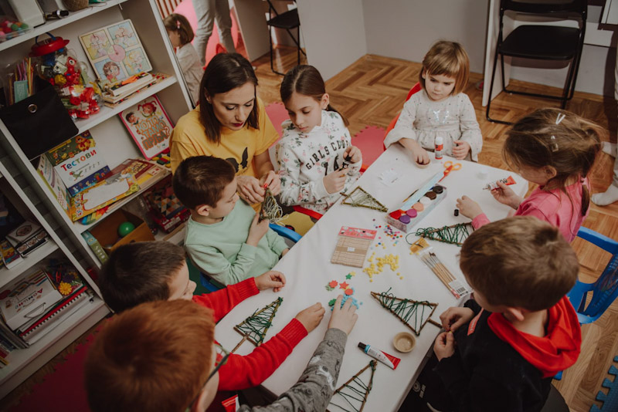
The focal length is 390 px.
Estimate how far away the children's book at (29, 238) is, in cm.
196.1
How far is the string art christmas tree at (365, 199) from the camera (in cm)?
170.0
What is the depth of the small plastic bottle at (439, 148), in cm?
181.8
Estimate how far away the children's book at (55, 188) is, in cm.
202.9
